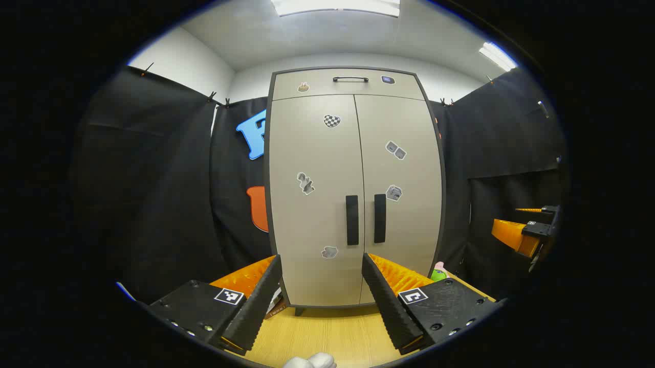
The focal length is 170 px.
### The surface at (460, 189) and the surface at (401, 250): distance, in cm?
93.9

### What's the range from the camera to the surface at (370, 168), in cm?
41.5

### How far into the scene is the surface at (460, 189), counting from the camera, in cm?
90.7

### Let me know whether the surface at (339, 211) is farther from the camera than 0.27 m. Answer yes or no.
yes

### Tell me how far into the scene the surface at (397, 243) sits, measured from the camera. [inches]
16.1

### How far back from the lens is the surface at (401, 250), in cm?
40.8

